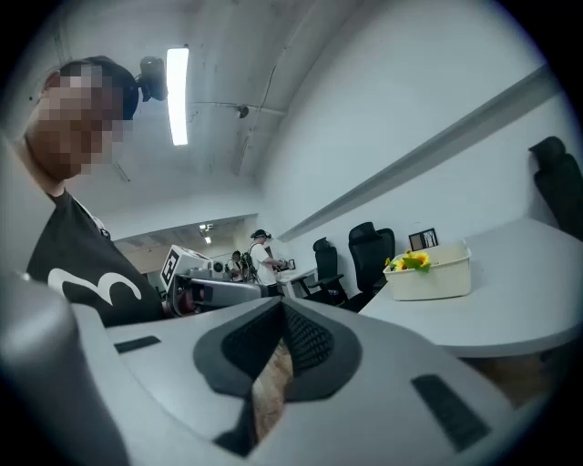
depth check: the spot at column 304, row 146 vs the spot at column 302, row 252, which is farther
the spot at column 302, row 252
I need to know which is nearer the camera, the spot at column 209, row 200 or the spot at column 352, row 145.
the spot at column 352, row 145
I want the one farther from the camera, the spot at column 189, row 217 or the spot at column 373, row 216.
the spot at column 189, row 217
